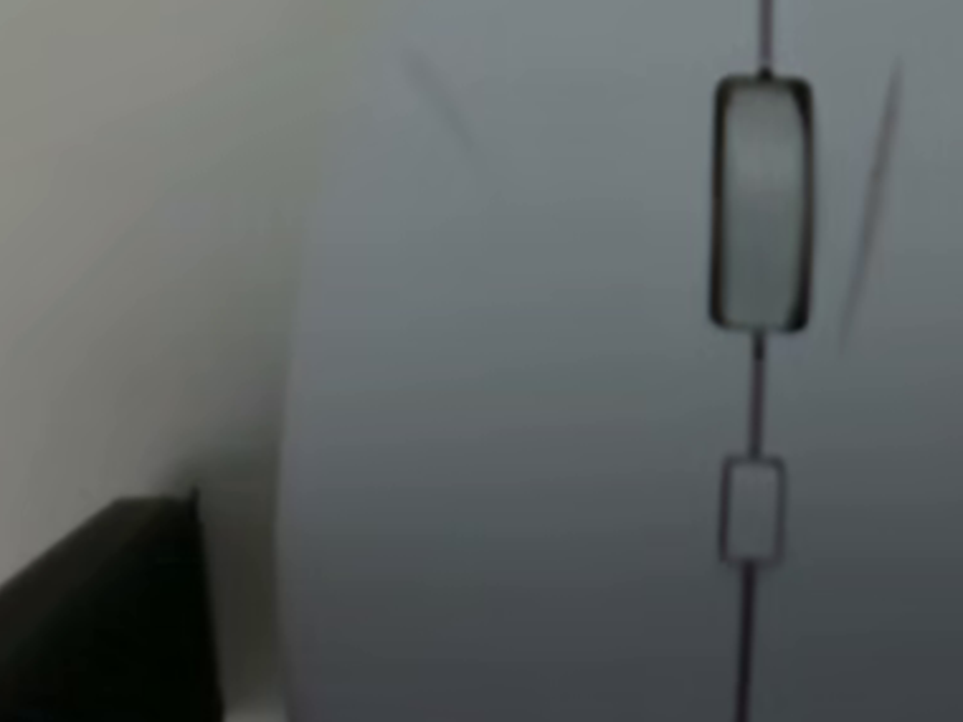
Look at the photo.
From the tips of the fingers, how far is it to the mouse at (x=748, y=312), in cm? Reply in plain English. The straight-line distance between the gripper tips and the mouse at (x=748, y=312) is 3.5 centimeters.
